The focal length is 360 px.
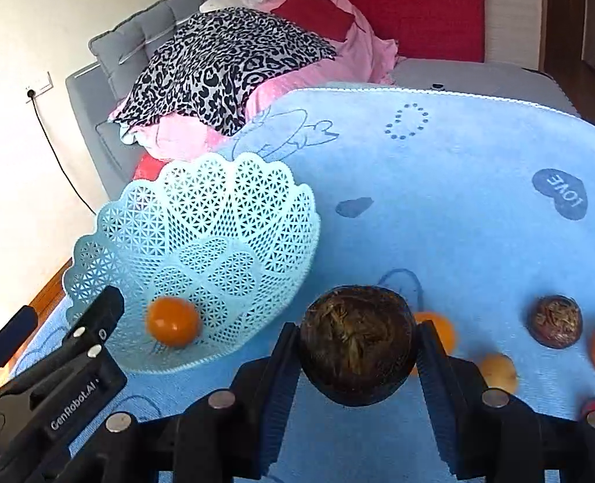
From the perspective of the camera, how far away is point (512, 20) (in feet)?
8.035

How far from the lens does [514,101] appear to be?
0.384 m

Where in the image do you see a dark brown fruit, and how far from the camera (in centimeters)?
(357, 342), 9.9 centimeters

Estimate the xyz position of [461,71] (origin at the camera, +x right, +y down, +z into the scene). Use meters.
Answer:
(1.044, -1.139, 1.986)

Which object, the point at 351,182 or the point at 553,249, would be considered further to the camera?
the point at 351,182

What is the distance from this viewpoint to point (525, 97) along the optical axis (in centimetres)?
151.5

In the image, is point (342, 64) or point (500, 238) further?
point (342, 64)

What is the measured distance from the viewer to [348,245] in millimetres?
293

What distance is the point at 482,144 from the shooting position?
0.358 meters

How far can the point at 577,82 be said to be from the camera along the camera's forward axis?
2743mm

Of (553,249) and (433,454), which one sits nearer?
(433,454)

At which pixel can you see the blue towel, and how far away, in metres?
(478, 217), 0.285 metres

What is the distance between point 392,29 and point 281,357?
350.6 cm

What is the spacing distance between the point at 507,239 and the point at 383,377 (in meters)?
0.224

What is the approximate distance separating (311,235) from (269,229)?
0.227 feet

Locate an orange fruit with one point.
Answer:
(440, 327)

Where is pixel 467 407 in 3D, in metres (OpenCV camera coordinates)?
(0.037, 0.038, 0.068)

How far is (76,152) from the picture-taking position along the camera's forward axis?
1528 mm

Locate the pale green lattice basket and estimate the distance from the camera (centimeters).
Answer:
(221, 204), 33.6 centimeters

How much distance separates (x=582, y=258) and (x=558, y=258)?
0.023 m

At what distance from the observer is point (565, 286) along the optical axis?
21.1 cm
